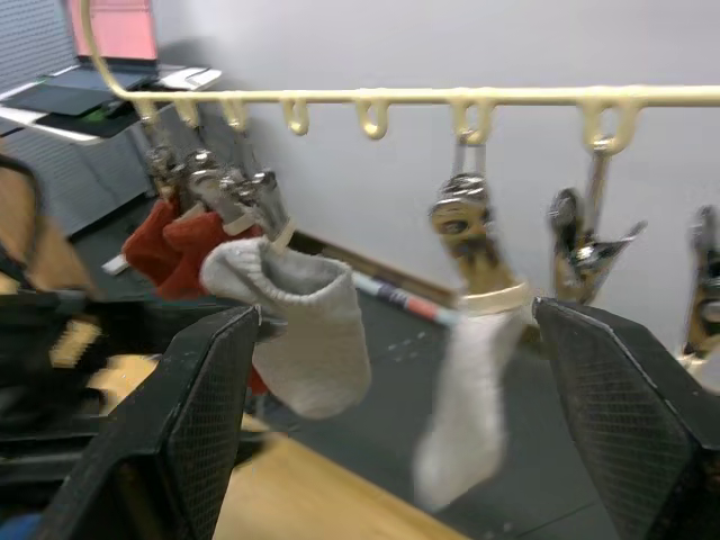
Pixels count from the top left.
Looking at this photo, what's the depth of the light grey sock @ [303, 326]?
(1) 11.3 cm (2) 23.4 cm

(2) 23.4 cm

distance from camera to the spot at [608, 352]?
(1) 1.8 cm (2) 7.6 cm (3) 3.7 cm

(2) 7.6 cm

In this image, which is closer: the spot at [224, 357] or the spot at [170, 278]?
(1) the spot at [170, 278] (2) the spot at [224, 357]

(2) the spot at [224, 357]

From the camera, how far is the spot at [163, 235]?
(1) 25.2 cm (2) 13.5 cm

(1) 25.2 cm

Can you tell how far the spot at [246, 503] is from the camera?
(1) 48.9 cm (2) 18.0 cm (3) 29.6 cm

(3) 29.6 cm

How far away from the viewer does the spot at [171, 291] sit?
(1) 5.5 cm (2) 56.1 cm (3) 25.9 cm (4) 11.9 cm

(3) 25.9 cm

The spot at [327, 487] is how far from the camera?
(1) 29.7 cm (2) 53.6 cm

(1) 29.7 cm

